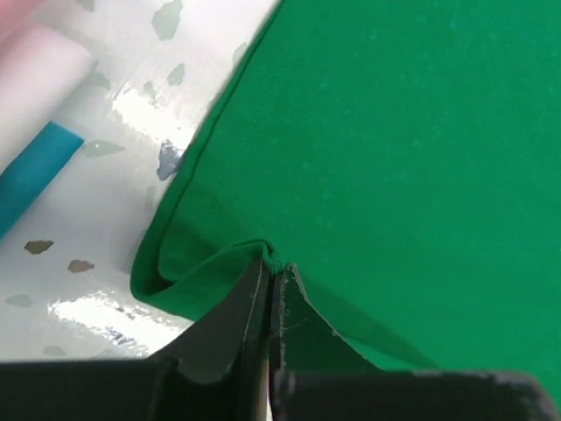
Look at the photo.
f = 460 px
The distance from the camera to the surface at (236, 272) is one hundred eighty-nine millimetres.
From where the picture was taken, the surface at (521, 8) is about two hundred sixty-three millimetres away.
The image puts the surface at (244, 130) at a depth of one hundred ninety-six millimetres.
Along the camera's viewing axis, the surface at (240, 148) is one hundred ninety-six millimetres out.
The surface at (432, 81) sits two hundred forty-one millimetres from the camera.
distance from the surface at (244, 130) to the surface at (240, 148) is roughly eight millimetres
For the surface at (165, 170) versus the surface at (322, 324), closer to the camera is the surface at (322, 324).
